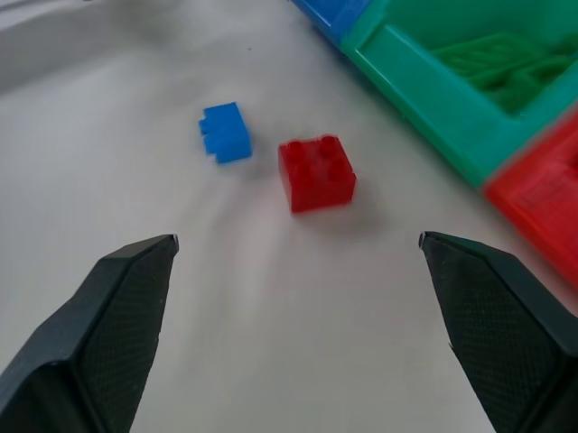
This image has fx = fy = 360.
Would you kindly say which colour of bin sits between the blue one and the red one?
The green bin sits between the blue bin and the red bin.
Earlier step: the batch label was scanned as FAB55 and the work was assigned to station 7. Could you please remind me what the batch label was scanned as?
It was FAB55.
How much distance separates the camera from the red brick at (x=316, y=171) (inches)?
6.6 in.
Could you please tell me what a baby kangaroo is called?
A baby kangaroo is called a joey.
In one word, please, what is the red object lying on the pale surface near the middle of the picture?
Brick
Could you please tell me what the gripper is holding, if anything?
The gripper is not holding anything.
